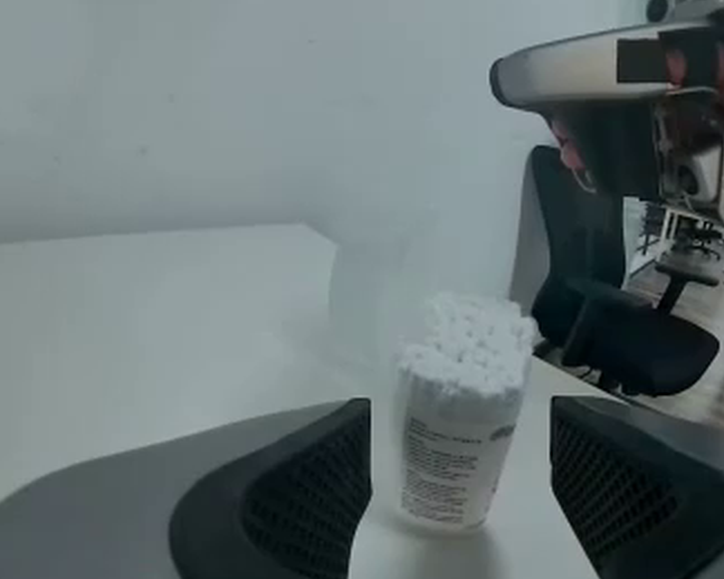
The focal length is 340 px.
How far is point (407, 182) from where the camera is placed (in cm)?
71.8

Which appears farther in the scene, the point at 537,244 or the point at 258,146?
the point at 537,244

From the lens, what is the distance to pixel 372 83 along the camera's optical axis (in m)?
0.59

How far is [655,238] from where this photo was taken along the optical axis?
8.073 ft

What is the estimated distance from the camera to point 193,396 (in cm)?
22.3

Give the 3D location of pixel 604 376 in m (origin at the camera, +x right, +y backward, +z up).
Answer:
(0.674, -0.804, -0.281)

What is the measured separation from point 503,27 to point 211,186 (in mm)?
809

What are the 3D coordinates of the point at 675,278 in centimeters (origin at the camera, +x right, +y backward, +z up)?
(106.2, -83.8, 0.0)

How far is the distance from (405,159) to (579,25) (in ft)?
3.16

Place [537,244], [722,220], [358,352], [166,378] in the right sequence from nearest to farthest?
1. [722,220]
2. [166,378]
3. [358,352]
4. [537,244]

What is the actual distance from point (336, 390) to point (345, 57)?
57.4 centimetres

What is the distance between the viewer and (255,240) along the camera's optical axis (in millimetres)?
469

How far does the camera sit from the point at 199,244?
0.44m

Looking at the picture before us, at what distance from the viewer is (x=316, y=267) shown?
0.41 m

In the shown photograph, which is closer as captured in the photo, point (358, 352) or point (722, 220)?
point (722, 220)

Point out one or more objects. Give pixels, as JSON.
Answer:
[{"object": "open cotton swab container", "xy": [465, 376]}, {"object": "white label", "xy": [454, 466]}]

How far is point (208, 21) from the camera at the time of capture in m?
0.42

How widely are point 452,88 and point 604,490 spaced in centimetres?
81.9
